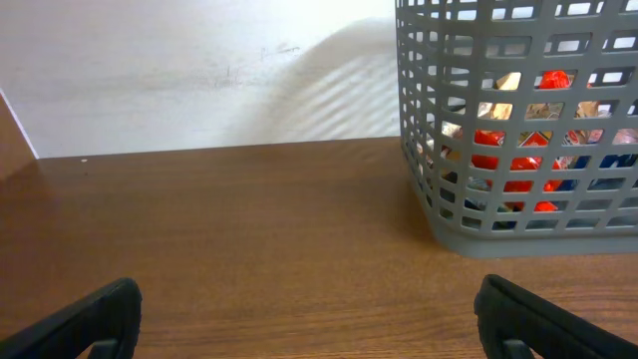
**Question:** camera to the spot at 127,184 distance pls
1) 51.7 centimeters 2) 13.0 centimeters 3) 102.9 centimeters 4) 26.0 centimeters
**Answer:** 1) 51.7 centimeters

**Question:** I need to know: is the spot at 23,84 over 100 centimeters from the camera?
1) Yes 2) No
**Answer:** 2) No

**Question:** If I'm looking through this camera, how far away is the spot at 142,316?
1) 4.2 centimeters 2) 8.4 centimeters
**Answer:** 2) 8.4 centimeters

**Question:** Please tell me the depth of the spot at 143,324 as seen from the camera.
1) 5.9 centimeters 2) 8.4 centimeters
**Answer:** 2) 8.4 centimeters

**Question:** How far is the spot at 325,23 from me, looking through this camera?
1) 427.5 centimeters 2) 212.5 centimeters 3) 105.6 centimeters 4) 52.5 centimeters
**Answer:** 4) 52.5 centimeters

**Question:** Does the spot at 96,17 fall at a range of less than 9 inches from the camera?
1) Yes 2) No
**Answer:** 2) No

